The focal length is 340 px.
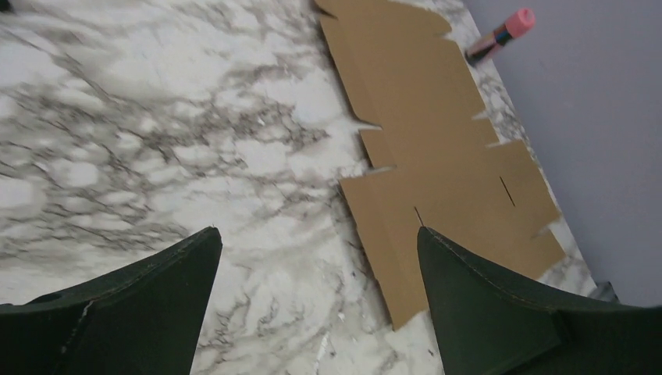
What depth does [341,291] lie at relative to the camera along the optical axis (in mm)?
355

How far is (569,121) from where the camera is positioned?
71.3 cm

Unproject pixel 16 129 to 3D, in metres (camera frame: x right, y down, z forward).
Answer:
(-0.236, -0.046, 0.248)

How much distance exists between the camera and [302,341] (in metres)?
0.314

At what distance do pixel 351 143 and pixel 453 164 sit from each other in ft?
0.678

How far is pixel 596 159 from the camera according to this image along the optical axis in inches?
27.10

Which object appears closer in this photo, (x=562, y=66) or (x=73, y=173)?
(x=73, y=173)

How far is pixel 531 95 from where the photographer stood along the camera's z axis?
29.99 inches

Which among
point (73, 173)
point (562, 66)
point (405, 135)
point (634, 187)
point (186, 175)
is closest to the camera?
point (73, 173)

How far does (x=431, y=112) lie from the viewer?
566 mm

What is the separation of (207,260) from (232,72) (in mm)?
294

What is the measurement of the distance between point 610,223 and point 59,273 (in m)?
0.888

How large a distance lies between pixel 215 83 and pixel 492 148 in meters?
0.517

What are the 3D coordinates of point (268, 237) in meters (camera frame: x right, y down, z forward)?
(-0.064, 0.045, 0.330)

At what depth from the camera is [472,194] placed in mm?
553

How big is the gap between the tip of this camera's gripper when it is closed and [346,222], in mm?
242

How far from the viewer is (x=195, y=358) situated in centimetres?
26.3

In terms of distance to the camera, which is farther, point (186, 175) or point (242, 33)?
point (242, 33)

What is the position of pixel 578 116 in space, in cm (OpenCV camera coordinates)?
(51.1, -15.7, 69.9)

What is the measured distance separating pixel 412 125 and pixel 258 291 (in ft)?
1.140

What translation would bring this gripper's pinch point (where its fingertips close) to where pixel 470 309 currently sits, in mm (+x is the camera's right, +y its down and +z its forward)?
(45, 14, -56)

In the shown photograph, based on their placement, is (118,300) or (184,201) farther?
(184,201)

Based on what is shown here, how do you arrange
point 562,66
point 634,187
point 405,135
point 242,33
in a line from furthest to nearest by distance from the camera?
point 562,66 → point 634,187 → point 405,135 → point 242,33

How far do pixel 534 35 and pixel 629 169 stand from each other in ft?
1.115

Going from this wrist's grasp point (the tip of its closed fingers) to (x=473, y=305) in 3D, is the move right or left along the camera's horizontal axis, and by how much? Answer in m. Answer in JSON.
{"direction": "right", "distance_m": 0.045}

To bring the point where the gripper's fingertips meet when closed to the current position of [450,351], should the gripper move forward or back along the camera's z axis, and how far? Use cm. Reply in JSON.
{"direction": "back", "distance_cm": 4.1}

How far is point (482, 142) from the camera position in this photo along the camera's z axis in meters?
0.630
